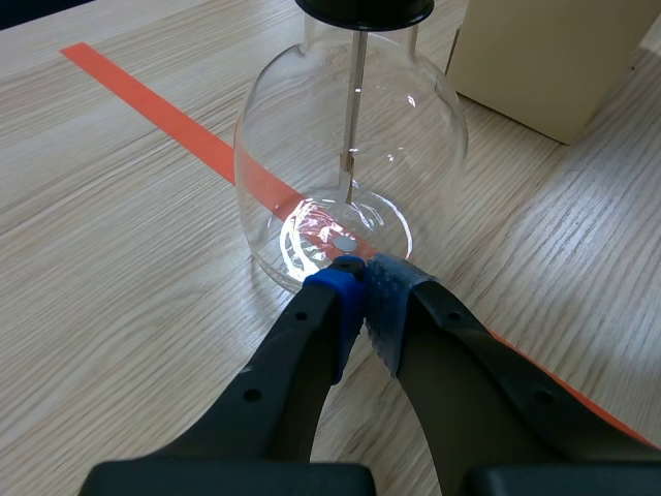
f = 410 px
How much distance separates the camera from the surface at [296, 17]?

~12.6 inches

Of the surface at [48, 56] and the surface at [155, 408], which lies nearer to the camera?

The surface at [155, 408]

Please determine whether the surface at [495, 55] is closer to the camera than the surface at [558, 279]. Yes or no?

No

Checking: how far is the surface at [398, 365] from my camera right now?

~4.3 inches

Does the surface at [614, 244] lie beyond 4 inches of the camera? Yes or no?

Yes

